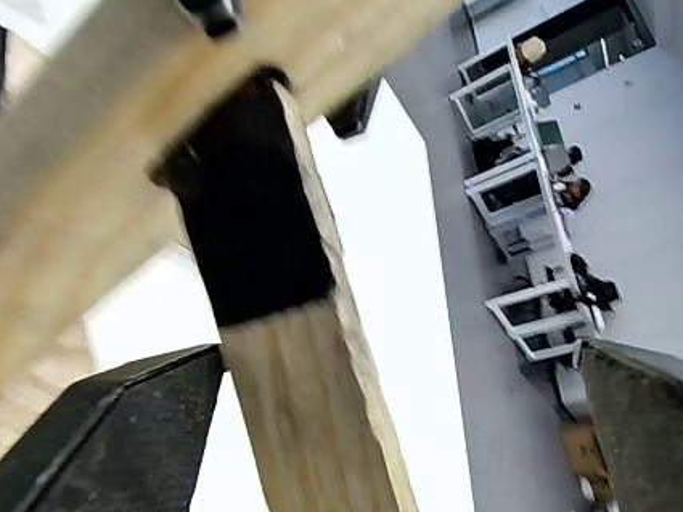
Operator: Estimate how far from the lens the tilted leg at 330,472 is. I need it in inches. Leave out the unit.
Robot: 3.5
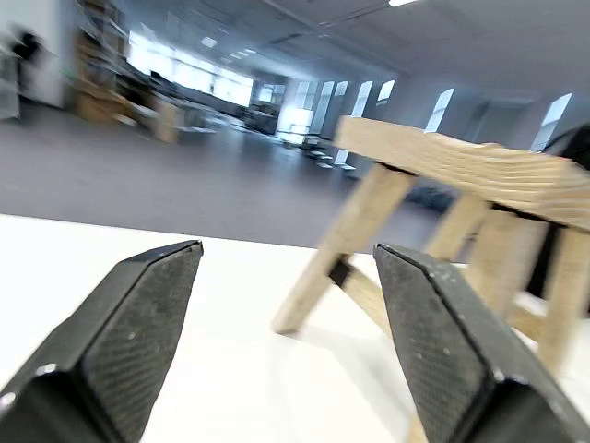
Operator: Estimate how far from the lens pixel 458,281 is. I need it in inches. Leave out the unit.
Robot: 2.6
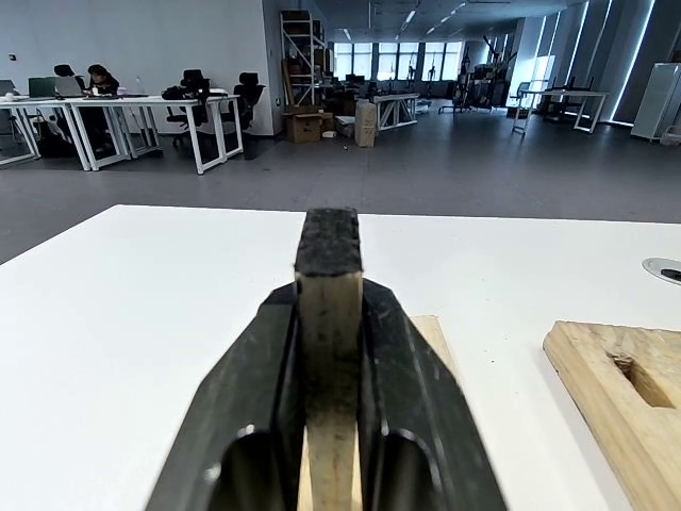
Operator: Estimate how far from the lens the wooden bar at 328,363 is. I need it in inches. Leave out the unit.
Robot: 2.8
